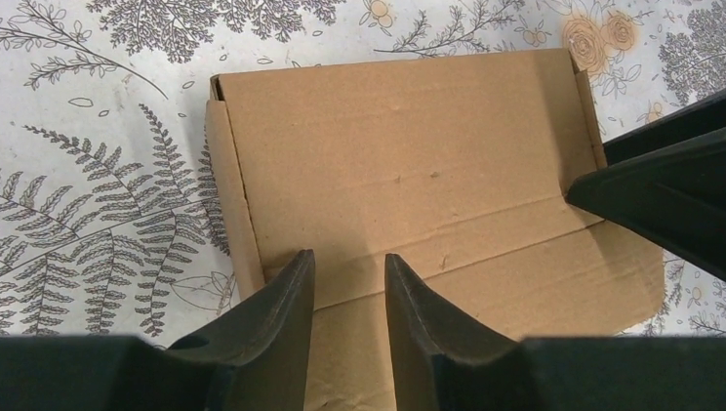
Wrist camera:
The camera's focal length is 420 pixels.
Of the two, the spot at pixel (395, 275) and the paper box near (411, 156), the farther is the paper box near (411, 156).
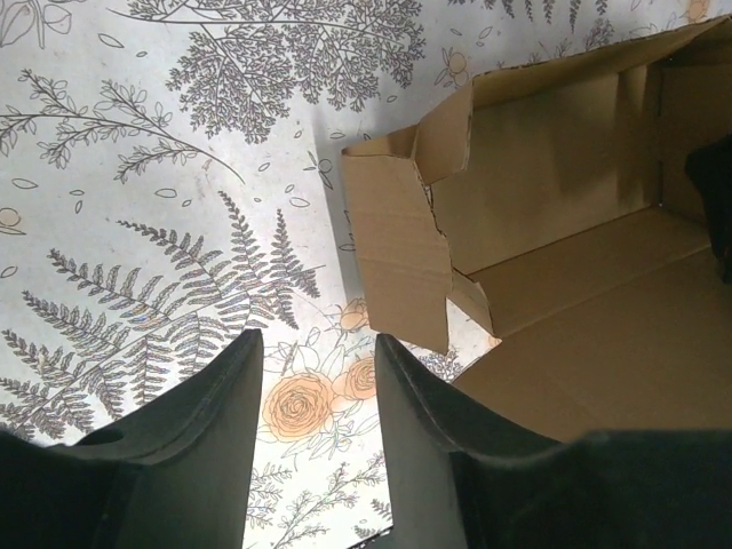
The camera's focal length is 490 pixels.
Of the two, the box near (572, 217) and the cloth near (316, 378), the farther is the box.
